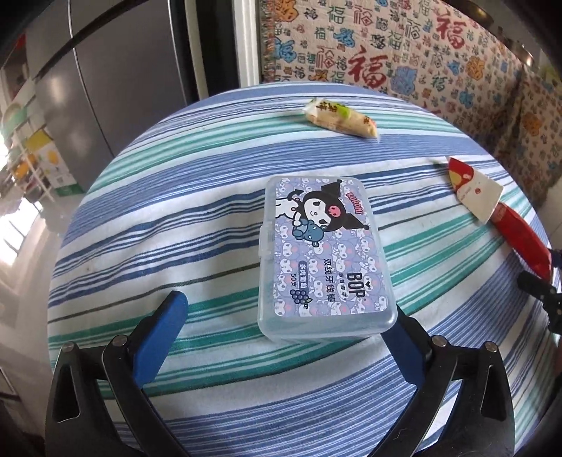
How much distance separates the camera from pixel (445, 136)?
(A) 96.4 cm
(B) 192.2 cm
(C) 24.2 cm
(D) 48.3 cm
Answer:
(C)
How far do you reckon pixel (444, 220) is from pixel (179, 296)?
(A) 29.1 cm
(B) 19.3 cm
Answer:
(B)
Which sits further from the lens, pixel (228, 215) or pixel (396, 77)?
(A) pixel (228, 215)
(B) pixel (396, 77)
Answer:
(B)
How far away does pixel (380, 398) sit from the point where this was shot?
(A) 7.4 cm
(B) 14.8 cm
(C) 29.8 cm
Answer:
(A)
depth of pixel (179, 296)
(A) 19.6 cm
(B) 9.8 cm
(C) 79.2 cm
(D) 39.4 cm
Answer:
(B)
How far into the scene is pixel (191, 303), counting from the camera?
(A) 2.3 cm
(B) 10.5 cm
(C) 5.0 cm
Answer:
(B)
